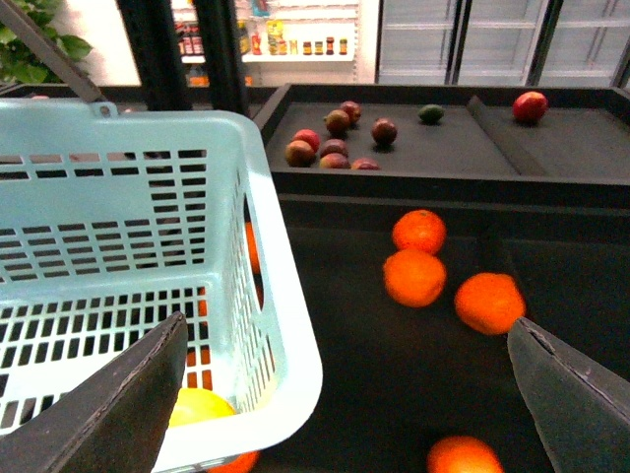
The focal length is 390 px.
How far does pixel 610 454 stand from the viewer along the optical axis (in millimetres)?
70

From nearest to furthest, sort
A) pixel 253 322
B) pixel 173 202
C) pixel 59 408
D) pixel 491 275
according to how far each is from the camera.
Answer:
pixel 59 408 → pixel 253 322 → pixel 173 202 → pixel 491 275

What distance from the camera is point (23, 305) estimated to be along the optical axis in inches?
15.99

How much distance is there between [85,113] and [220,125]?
10.9cm

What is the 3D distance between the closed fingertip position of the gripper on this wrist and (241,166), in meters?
0.25

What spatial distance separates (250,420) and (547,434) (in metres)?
0.12

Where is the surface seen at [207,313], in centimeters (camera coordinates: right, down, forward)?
(-11.7, 7.9, 42.6)

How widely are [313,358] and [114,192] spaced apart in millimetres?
273

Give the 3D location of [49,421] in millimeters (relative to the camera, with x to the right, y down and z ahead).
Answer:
(-44, 30, 64)

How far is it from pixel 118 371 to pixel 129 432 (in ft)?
0.04

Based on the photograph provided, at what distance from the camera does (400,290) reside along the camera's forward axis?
0.60 meters

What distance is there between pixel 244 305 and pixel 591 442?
26.2 centimetres

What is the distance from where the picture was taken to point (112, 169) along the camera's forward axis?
0.36m

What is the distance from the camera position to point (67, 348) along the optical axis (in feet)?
1.25

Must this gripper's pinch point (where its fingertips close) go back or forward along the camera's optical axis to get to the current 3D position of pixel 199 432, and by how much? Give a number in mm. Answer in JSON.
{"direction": "forward", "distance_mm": 65}

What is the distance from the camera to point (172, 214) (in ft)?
1.30

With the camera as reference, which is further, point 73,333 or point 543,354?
point 73,333

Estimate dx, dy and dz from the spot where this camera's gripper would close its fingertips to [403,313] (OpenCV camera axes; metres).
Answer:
(0.131, 0.092, 0.520)

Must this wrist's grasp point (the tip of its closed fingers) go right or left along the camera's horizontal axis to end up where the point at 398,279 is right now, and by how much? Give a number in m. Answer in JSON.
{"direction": "right", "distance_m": 0.119}

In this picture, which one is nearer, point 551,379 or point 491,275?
point 551,379

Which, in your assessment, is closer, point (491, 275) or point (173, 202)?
point (173, 202)

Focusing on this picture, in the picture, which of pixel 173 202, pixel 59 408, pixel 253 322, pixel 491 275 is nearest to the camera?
pixel 59 408

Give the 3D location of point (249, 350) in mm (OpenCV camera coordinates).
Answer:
(-49, 81, 291)

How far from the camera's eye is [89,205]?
1.210 ft

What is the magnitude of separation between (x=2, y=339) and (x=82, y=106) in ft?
0.81

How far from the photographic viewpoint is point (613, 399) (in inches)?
2.77

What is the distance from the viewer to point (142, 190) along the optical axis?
37.3cm
